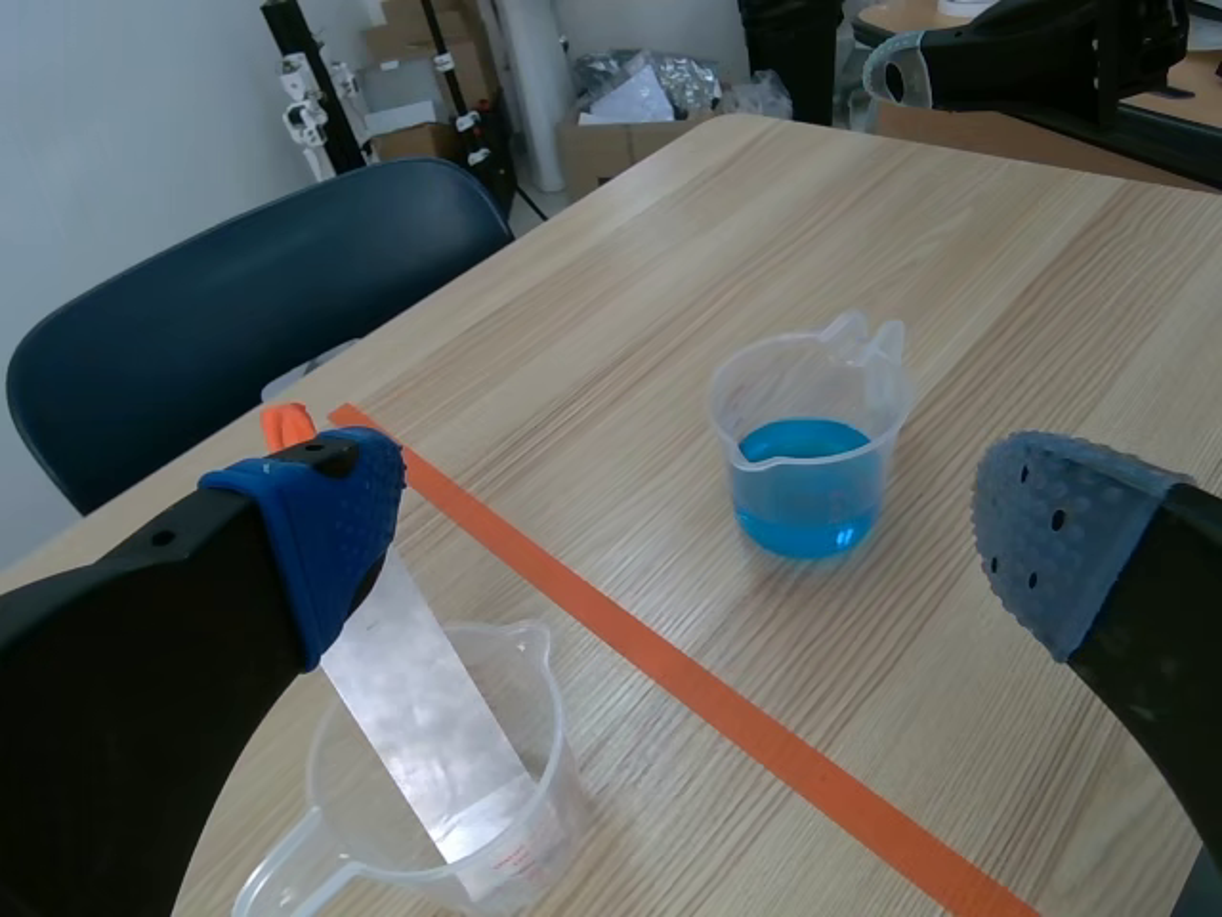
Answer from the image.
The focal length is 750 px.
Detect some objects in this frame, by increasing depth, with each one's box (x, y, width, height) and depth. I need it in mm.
- clear plastic measuring cup: [233, 621, 355, 296], 263 mm
- orange tape strip: [330, 405, 707, 512], 289 mm
- clear plastic measuring cup: [710, 311, 203, 247], 406 mm
- dark blue chair: [8, 159, 506, 353], 593 mm
- clear plastic bag: [722, 71, 70, 49], 2007 mm
- cardboard box: [372, 124, 92, 38], 2021 mm
- cardboard box: [558, 111, 156, 90], 2110 mm
- cardboard box: [363, 25, 135, 88], 2121 mm

